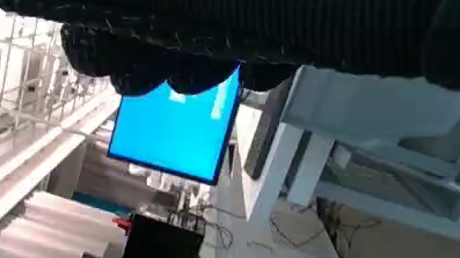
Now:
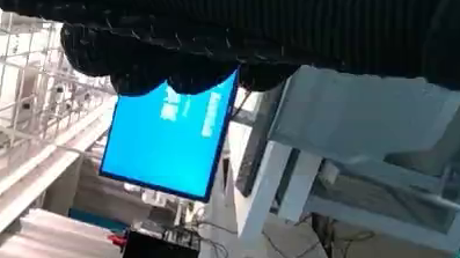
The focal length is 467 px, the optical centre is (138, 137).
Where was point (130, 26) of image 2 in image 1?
on the gripper
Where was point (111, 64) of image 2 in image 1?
on the gripper
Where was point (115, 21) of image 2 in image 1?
on the gripper
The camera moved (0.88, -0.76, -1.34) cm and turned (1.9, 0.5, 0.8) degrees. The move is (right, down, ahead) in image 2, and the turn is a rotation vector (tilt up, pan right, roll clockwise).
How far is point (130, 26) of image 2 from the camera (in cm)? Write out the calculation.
In image 1: it moves with the camera, so can't triangulate
Depth ≈ 7.3 cm
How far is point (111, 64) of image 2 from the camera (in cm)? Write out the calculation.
In image 1: it moves with the camera, so can't triangulate
Depth ≈ 10.5 cm
